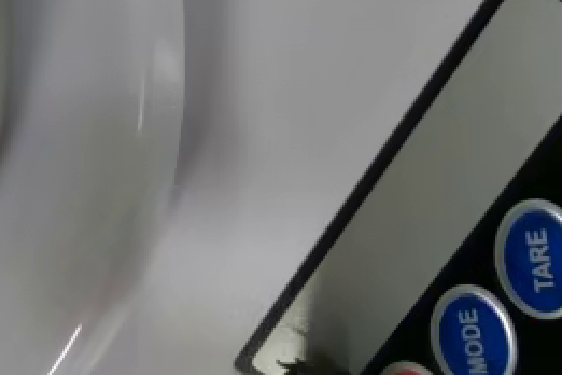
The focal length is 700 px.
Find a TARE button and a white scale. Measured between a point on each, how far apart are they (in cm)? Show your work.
TARE button: at (539, 246), depth: about 8.8 cm
White scale: at (448, 70), depth: about 8.6 cm
Gap across the image: about 2.5 cm
Depth gap = 8.8 - 8.6 = 0.2 cm
Distance = sqrt(gap across the image^2 + depth gap^2) = sqrt(2.5^2 + 0.2^2) = 2.5 cm
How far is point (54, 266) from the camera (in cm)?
9.3
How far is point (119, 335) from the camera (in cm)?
10.6
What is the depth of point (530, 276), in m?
0.089
